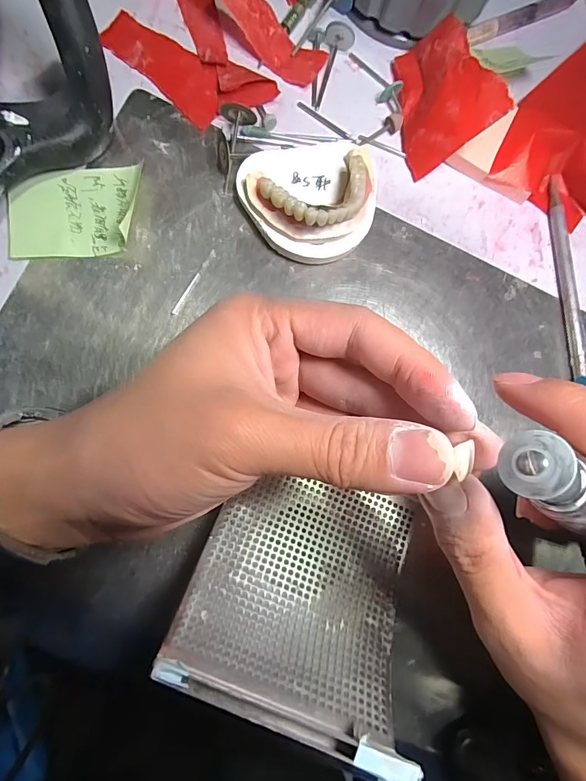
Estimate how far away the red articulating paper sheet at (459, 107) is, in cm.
23.3
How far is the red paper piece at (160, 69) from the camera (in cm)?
23.6
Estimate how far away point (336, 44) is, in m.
0.236
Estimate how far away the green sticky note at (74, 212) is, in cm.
22.0
